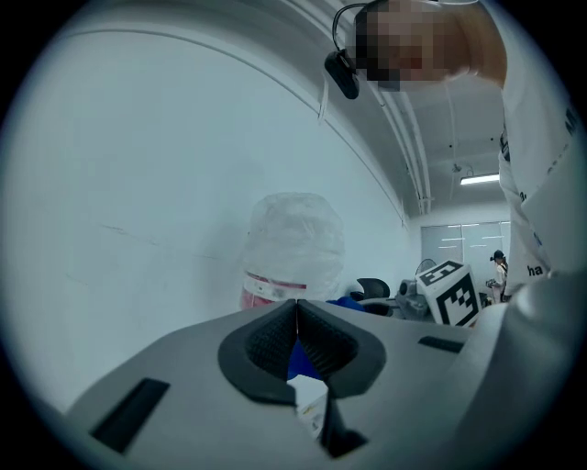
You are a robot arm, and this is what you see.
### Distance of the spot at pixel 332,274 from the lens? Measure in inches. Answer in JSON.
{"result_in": 10.9}

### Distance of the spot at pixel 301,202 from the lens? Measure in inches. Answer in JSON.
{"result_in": 10.5}

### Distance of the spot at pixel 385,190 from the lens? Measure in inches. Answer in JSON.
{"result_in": 60.2}

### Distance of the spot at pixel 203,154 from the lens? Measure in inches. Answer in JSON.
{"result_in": 13.7}

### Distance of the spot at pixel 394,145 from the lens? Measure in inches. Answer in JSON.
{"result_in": 65.3}

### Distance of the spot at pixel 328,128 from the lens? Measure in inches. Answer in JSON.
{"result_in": 31.8}

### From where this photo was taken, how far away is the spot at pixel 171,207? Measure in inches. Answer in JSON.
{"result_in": 11.7}

